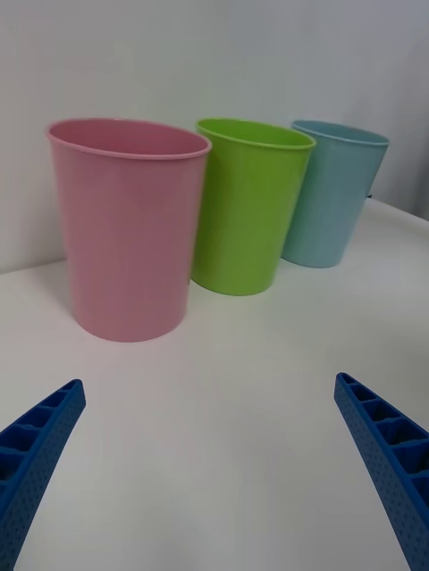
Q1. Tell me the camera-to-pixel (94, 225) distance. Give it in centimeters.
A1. 32.2

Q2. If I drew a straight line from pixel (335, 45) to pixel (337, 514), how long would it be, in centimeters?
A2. 76.8

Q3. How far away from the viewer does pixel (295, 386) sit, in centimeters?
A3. 39.4

